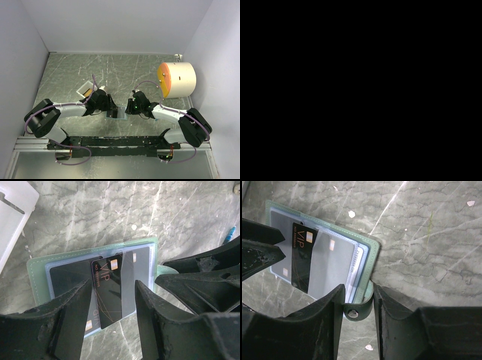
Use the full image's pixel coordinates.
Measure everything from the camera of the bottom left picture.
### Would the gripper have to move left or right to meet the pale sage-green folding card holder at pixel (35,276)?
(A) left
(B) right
(A)

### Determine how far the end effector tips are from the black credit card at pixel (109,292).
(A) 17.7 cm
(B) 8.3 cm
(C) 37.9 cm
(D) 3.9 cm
(D)

